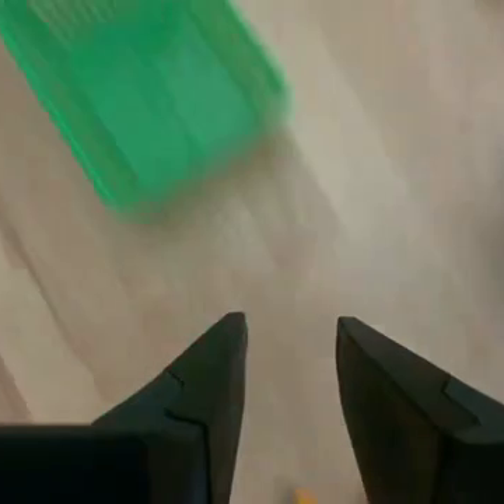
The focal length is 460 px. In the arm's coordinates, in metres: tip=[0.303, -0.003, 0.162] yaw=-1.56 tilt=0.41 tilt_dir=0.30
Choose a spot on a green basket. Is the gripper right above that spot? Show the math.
Green basket: at (158, 84)
Going straight down, the gripper lands at: (306, 295)
Gap right in the image ≈ -0.094 m
Gap up in the image ≈ 0.134 m
Image right, in the arm's axes = (cos(yaw), sin(yaw)) = (cos(-1.56), sin(-1.56)) = (0.011, -1.000)
Image up, in the arm's axes = (-sin(yaw), cos(yaw)) = (1.000, 0.011)
Move = gap right * image right + gap up * image up = -0.094 * (0.011, -1.000) + 0.134 * (1.000, 0.011) = (0.133, 0.095) m
Goal = tip + move = (0.303, -0.003) + (0.133, 0.095) = (0.436, 0.092) m
Length of the move = sqrt(0.133^2 + 0.095^2) = 0.163 m
Lined up (within 0.02 m)? 0.163 >= 0.02, so no
